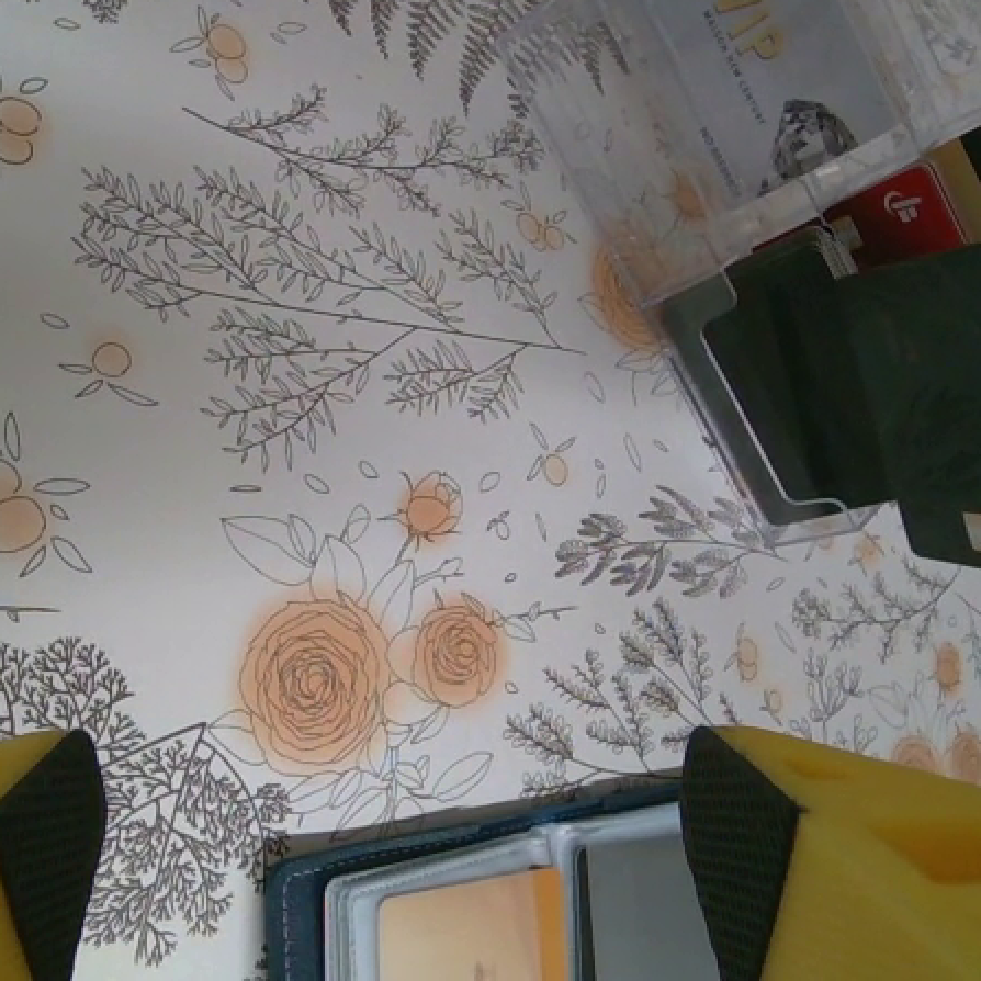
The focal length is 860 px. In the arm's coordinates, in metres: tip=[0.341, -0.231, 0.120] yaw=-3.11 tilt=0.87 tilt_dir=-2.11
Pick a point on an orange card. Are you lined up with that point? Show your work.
Orange card: at (486, 927)
Going straight down, the gripper lands at: (122, 724)
Gap right in the picture ≈ 0.086 m
Gap up in the picture ≈ -0.050 m
Picture right, in the arm's axes = (cos(yaw), sin(yaw)) = (cos(-3.11), sin(-3.11)) = (-1.000, -0.032)
Picture up, in the arm's axes = (-sin(yaw), cos(yaw)) = (0.032, -1.000)
Move = gap right * picture right + gap up * picture up = 0.086 * (-1.000, -0.032) + (-0.050) * (0.032, -1.000) = (-0.088, 0.047) m
Goal = tip + move = (0.341, -0.231) + (-0.088, 0.047) = (0.253, -0.184) m
Distance to move = sqrt((-0.088)^2 + 0.047^2) = 0.100 m
Lined up (within 0.02 m)? 0.100 >= 0.02, so no
